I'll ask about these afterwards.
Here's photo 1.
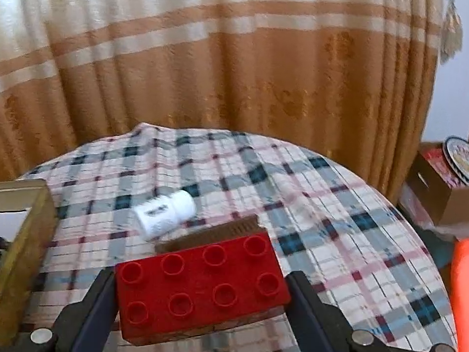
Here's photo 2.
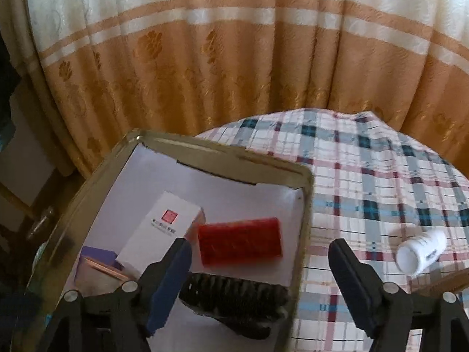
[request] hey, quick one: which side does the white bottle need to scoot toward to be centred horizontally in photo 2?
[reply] Left.
